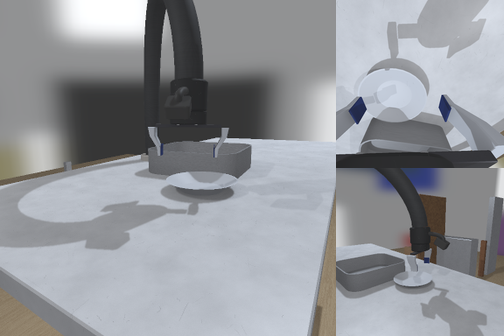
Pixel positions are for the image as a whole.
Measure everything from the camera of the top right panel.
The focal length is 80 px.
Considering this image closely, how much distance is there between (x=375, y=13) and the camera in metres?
0.11

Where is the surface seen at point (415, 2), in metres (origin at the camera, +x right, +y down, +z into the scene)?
(-0.009, -0.127, 0.119)

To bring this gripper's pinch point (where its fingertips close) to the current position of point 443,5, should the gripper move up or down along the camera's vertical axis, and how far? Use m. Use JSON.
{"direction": "up", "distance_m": 0.149}

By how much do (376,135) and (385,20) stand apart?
0.777 feet

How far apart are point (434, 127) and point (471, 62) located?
216mm

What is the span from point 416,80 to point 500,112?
0.31 metres

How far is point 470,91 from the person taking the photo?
0.748ft

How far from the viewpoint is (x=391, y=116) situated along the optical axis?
0.21 meters

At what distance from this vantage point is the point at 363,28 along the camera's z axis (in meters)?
0.12

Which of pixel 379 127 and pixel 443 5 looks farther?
pixel 379 127

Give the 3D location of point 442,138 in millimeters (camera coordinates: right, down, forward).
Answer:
(61, 163, 243)

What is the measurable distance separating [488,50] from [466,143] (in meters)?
0.39

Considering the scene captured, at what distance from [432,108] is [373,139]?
0.17m

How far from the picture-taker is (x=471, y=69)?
0.640 ft

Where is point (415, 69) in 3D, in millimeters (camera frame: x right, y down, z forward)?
(-13, -32, 170)

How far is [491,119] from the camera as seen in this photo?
304mm

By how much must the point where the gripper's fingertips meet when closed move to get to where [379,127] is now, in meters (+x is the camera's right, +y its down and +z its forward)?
(-0.081, 0.088, 0.083)

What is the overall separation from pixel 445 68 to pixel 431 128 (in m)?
0.19

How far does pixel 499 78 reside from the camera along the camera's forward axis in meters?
0.22

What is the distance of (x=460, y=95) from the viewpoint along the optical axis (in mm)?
229

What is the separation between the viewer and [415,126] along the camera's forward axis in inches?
9.17
